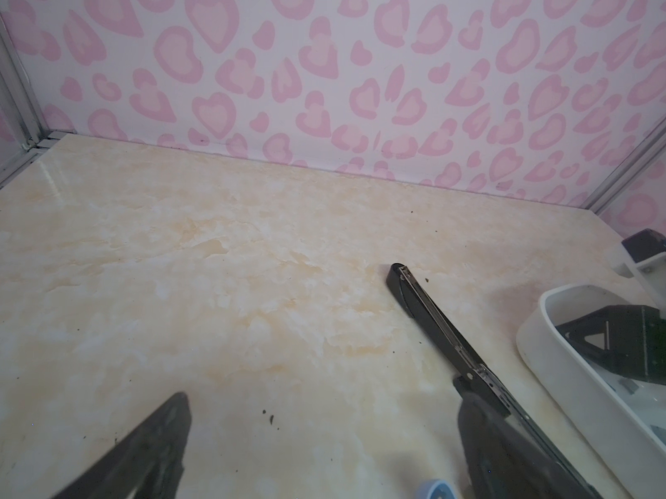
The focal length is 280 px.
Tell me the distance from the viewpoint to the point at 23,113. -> Approx. 420 millimeters.
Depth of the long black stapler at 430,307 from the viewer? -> Approx. 335 millimeters.
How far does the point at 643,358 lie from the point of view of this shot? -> Approx. 276 millimeters.
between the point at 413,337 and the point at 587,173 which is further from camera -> The point at 587,173.
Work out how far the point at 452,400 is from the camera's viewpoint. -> Approx. 293 millimeters.
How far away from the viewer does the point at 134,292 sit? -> Approx. 287 millimeters.
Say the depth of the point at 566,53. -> Approx. 507 millimeters.
